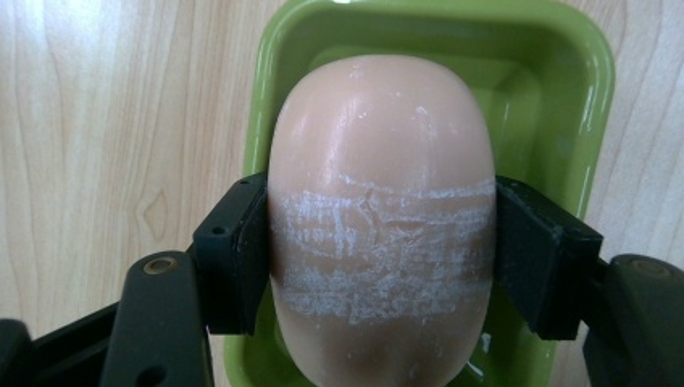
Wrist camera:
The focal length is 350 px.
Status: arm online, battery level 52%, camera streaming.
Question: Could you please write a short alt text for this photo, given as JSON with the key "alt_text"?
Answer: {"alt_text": "A black gripper holding a smooth, rounded object over a rectangular container on a wood-grain surface."}

Question: The green dish at (436, 49) or the soap bar at (381, 218), which one's closer? Tell me briefly.
Answer: The nearer one is the soap bar.

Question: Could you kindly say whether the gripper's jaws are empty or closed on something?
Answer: The gripper's jaws are closed on an object between them.

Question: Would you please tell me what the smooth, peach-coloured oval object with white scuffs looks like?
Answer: A bar of soap

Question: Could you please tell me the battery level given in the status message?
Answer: 52%

